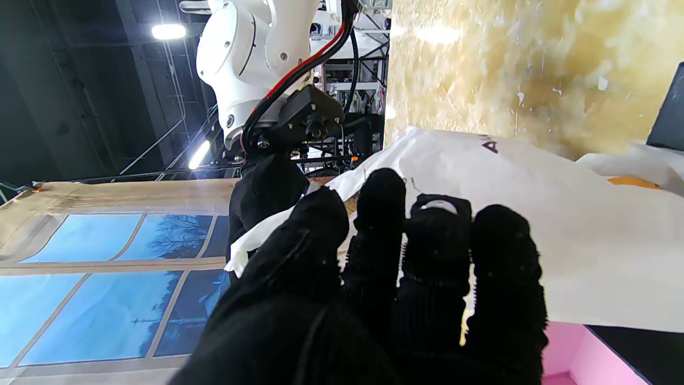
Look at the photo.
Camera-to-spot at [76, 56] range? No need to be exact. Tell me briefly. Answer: Somewhere near 326 cm.
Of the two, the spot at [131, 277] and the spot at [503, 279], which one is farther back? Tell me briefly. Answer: The spot at [131, 277], it's more distant.
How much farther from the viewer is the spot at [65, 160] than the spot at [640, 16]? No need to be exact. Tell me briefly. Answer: My estimate is 297 cm.
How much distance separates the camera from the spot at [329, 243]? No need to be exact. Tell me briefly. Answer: Roughly 8 cm.
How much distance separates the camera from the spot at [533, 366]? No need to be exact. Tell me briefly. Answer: I'd estimate 9 cm.
